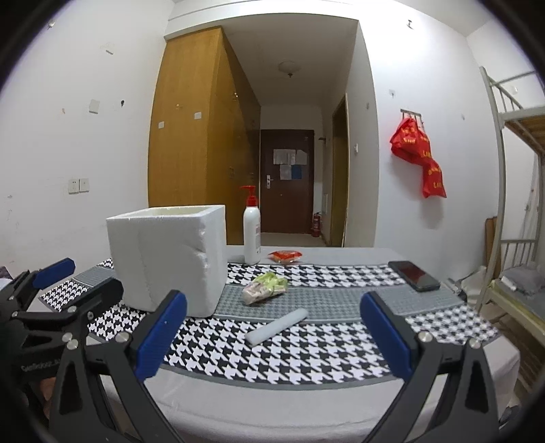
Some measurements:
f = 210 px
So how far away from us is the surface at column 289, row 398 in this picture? 0.5 feet
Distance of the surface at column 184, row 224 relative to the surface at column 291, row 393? 0.8 feet
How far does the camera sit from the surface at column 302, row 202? 12.9 feet
